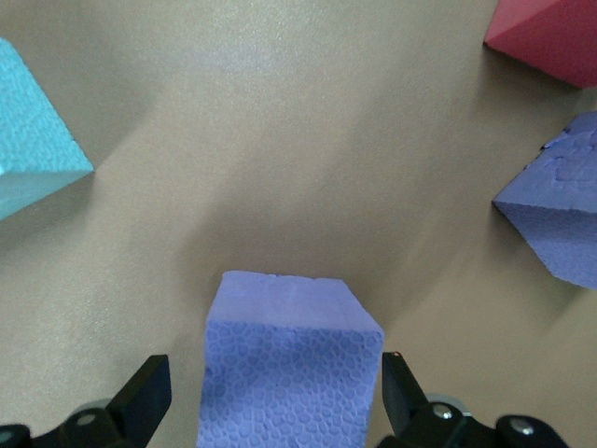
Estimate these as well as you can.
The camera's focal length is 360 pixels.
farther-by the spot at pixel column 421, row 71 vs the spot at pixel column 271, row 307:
4 cm
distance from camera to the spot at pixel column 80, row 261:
16 cm
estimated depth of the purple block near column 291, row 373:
11 cm
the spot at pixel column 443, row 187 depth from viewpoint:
18 cm
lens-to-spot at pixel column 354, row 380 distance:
12 cm
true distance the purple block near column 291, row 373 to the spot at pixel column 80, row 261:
11 cm
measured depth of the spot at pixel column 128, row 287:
17 cm
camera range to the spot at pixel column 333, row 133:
17 cm
